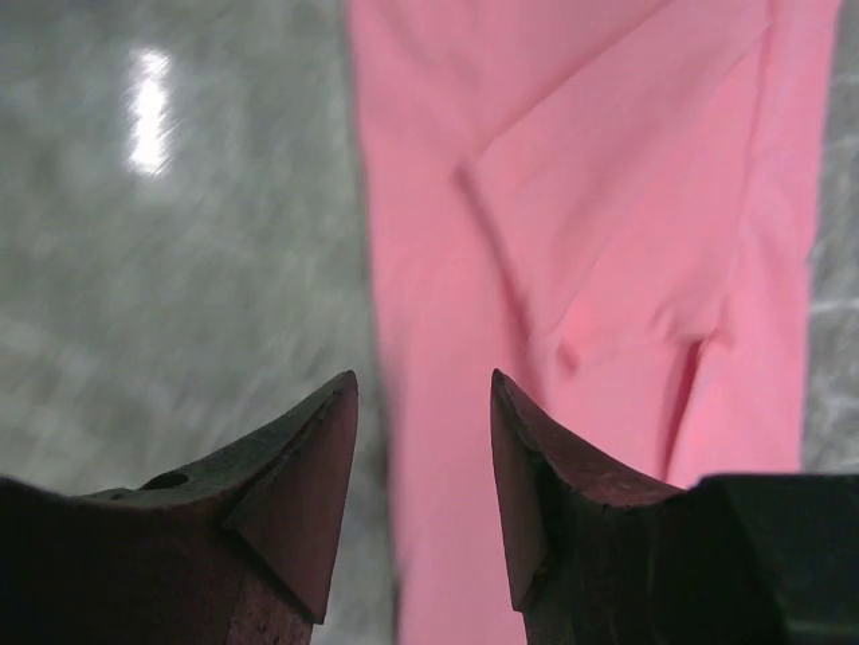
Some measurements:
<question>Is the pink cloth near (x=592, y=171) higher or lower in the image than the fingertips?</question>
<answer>Higher.</answer>
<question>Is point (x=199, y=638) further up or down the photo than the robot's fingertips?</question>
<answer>Down.</answer>
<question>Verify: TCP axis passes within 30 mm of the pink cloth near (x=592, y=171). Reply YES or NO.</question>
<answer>NO</answer>
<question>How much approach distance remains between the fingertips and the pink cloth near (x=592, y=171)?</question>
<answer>12.7 cm forward.</answer>
